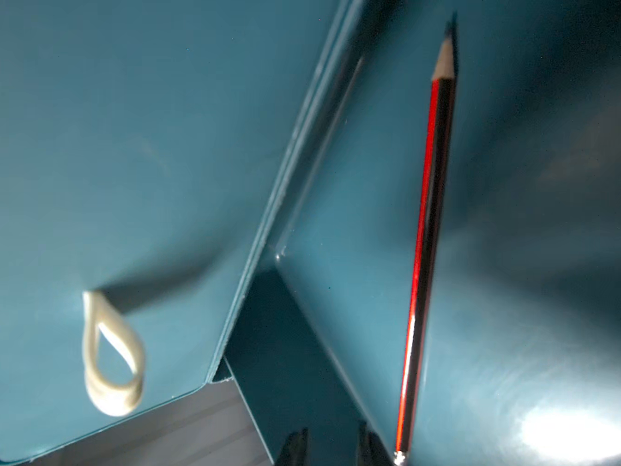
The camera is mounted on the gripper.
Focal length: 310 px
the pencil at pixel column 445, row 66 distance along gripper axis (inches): 1.8
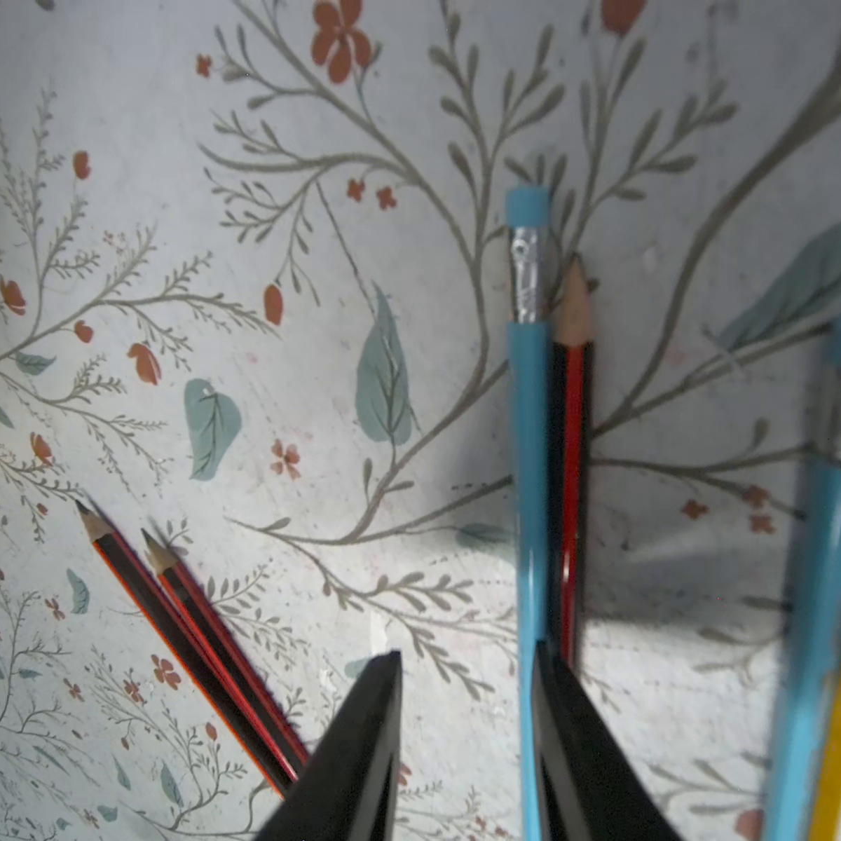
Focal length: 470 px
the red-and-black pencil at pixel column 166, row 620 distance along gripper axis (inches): 2.2
